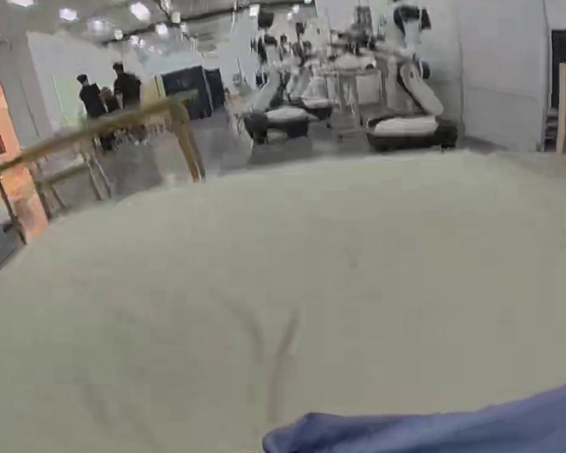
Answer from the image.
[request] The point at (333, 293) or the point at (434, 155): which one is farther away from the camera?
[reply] the point at (434, 155)
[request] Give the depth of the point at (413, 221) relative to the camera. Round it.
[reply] Around 24 inches.
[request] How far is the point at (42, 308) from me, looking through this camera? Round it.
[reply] I'd say 20 inches.
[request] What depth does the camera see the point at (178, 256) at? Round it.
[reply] Depth: 24 inches.
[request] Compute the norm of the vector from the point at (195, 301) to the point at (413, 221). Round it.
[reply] My estimate is 16 inches.
